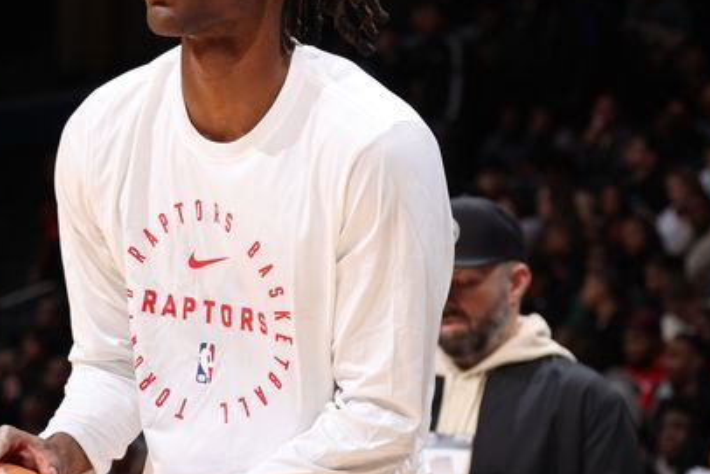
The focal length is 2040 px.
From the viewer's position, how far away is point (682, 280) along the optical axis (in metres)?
10.2

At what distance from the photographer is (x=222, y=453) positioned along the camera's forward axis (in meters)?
3.06

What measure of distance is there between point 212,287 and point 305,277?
152mm

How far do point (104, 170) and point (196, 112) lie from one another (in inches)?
7.3

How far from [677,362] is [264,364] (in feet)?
20.1

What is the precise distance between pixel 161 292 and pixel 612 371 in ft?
21.9

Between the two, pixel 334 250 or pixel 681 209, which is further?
pixel 681 209

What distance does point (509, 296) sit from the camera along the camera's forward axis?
15.7ft

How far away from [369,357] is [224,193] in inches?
13.9

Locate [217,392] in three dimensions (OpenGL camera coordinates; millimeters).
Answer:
(-209, -237, -3100)

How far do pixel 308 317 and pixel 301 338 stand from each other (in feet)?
0.11

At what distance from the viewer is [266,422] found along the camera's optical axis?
3064 millimetres

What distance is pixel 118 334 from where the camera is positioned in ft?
11.0

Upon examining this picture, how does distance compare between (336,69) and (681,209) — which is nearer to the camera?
(336,69)

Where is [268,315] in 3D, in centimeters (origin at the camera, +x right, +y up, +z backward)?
(-13, -12, -308)

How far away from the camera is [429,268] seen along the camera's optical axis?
3023 millimetres

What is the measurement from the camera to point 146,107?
10.7 feet

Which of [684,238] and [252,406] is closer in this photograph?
[252,406]

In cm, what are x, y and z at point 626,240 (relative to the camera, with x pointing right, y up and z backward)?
(146, -2, -1105)

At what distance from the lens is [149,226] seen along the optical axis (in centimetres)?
320

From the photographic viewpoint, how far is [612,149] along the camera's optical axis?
1288 cm
